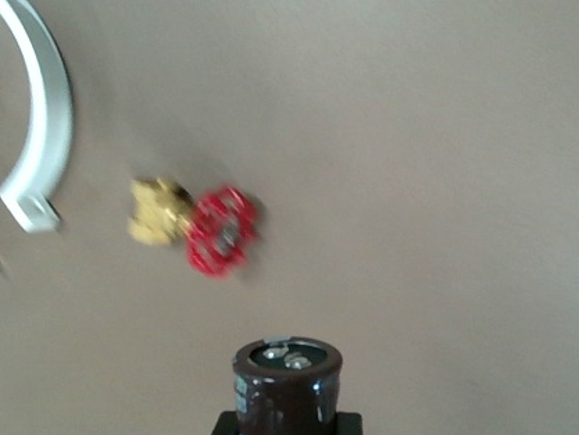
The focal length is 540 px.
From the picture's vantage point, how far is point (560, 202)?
0.281 metres

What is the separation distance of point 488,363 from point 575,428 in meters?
0.066

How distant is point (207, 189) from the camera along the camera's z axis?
1.096ft

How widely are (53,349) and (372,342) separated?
230 millimetres

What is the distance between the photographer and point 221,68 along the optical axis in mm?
317

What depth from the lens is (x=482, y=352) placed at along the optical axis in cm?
30.8

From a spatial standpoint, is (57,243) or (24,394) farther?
(24,394)

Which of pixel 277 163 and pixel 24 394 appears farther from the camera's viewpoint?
pixel 24 394

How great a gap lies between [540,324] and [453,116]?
128 millimetres

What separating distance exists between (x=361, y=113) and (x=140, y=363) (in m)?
0.224

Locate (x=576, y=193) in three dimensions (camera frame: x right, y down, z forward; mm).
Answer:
(153, -13, 278)

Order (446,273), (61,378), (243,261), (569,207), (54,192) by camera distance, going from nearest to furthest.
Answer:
(569,207) → (446,273) → (243,261) → (54,192) → (61,378)

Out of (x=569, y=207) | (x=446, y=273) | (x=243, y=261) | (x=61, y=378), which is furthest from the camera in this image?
(x=61, y=378)

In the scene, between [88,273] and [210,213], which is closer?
[210,213]

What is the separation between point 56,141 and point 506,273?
279 millimetres

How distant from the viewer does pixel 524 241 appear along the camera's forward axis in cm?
29.0

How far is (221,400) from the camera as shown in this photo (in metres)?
0.361

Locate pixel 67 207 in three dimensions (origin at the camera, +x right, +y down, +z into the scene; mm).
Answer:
(-145, -6, 363)

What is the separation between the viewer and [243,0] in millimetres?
307

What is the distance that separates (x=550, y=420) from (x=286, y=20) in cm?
27.8

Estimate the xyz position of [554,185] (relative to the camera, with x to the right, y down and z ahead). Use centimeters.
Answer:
(14.2, -1.7, 28.1)

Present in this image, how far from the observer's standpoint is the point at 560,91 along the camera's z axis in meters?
0.272

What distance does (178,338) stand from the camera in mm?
360
